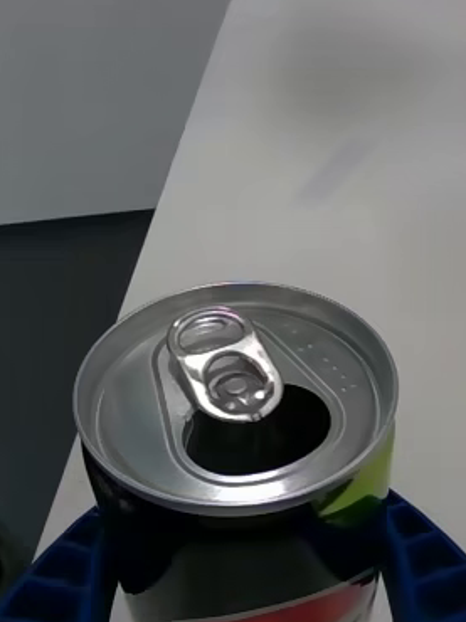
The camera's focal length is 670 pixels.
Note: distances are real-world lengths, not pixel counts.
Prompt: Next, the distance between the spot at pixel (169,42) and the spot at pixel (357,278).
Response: Just about 58.8 inches.

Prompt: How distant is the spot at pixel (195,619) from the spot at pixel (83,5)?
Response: Straight line: 67.3 inches.

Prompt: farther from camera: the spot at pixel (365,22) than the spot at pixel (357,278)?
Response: yes

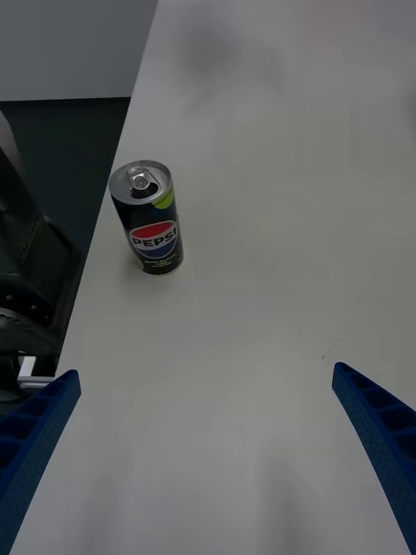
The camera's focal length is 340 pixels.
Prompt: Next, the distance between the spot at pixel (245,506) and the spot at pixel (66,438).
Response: Just about 5.6 inches.

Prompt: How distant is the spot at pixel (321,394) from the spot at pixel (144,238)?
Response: Straight line: 7.8 inches.

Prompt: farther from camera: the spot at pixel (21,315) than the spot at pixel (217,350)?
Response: yes

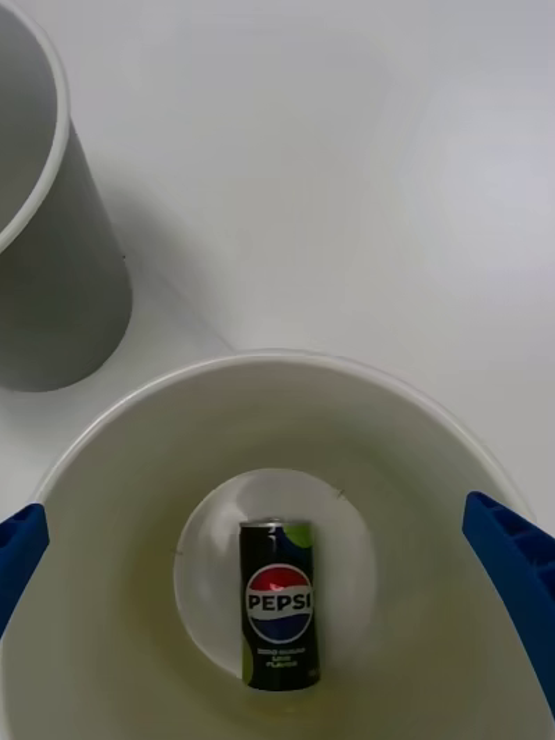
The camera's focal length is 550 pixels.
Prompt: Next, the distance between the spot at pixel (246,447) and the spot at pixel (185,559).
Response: Just about 4.5 inches.

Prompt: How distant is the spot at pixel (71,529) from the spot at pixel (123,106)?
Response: Straight line: 17.6 inches.

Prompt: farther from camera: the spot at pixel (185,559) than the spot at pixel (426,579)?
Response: yes

